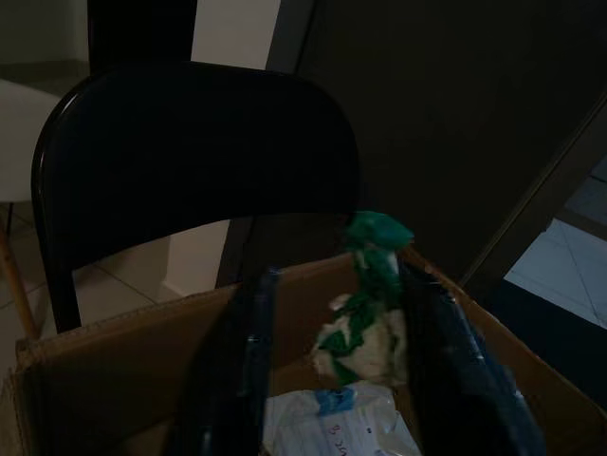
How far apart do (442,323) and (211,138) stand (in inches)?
14.80

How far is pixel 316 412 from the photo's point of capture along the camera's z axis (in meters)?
0.390

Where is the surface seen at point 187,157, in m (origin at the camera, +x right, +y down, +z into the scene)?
(-0.123, -0.071, 0.396)

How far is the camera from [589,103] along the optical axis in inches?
22.38

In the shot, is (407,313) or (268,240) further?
(268,240)

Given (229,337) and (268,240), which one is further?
(268,240)

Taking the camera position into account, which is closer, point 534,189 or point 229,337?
point 229,337

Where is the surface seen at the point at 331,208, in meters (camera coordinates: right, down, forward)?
(0.034, -0.026, 0.546)

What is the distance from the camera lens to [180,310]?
0.311 meters

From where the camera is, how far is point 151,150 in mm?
371

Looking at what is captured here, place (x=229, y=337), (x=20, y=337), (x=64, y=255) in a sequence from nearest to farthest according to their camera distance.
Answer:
(x=229, y=337) < (x=64, y=255) < (x=20, y=337)

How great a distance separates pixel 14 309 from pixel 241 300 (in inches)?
38.94

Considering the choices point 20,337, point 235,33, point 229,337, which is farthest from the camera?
point 20,337

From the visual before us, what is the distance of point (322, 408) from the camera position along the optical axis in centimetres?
39.6

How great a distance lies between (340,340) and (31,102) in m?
0.955

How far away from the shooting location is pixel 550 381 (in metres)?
0.385

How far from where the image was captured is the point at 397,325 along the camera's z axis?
0.095 meters

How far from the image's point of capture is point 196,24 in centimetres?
61.8

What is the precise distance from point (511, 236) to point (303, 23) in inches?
20.23

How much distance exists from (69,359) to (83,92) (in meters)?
0.219

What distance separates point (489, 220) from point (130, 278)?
2.785ft

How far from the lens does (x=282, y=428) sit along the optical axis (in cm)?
36.2

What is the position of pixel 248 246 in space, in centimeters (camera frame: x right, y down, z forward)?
(-14.0, 4.7, 91.8)
